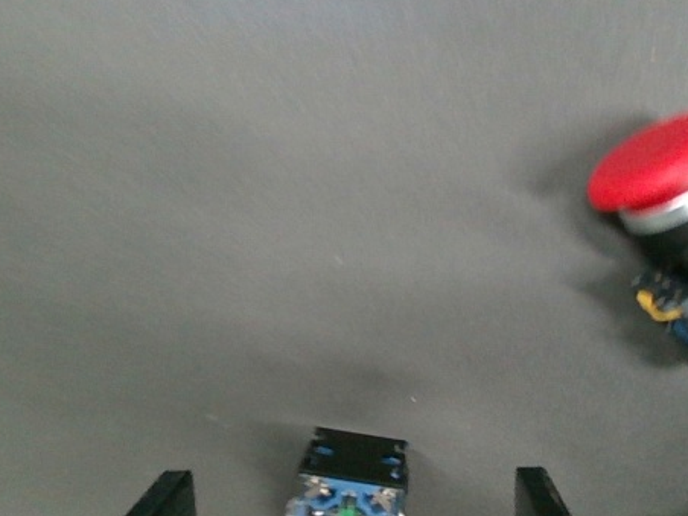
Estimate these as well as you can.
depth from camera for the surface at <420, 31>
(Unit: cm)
16.7 cm.

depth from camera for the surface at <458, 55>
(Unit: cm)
16.7 cm.

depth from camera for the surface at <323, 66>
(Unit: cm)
17.2 cm.

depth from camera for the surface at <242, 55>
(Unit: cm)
17.4 cm.

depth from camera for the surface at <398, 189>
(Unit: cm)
17.7 cm.

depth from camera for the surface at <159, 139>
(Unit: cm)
18.3 cm.

